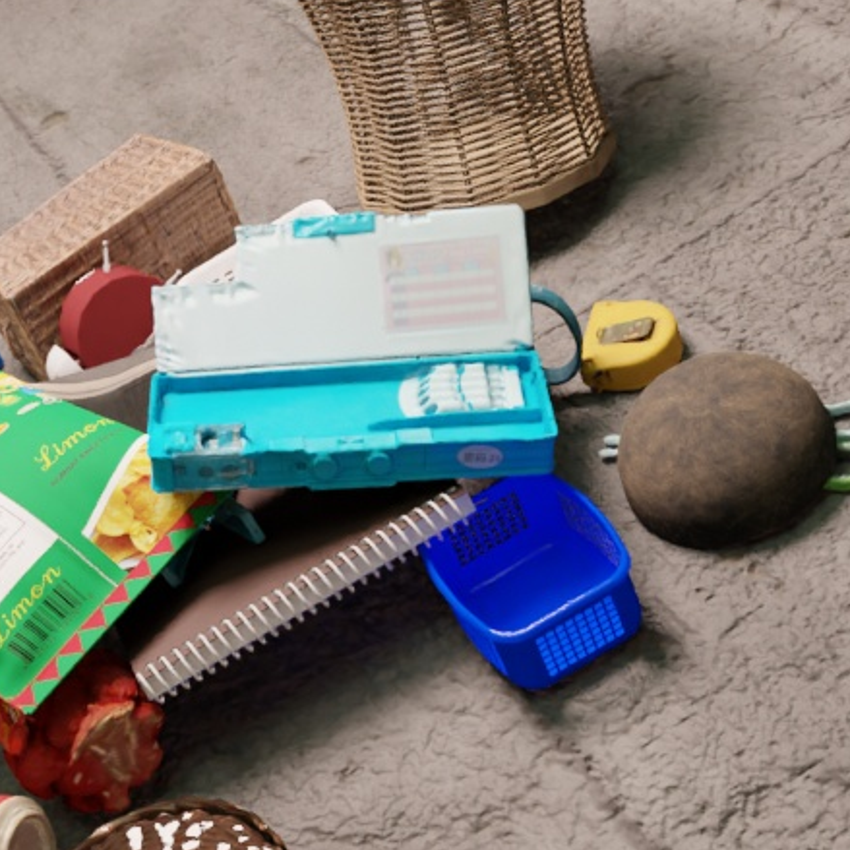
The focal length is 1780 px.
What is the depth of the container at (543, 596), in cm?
98.4
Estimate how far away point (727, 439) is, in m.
0.969
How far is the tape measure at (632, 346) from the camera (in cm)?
111.0
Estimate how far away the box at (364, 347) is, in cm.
103.4
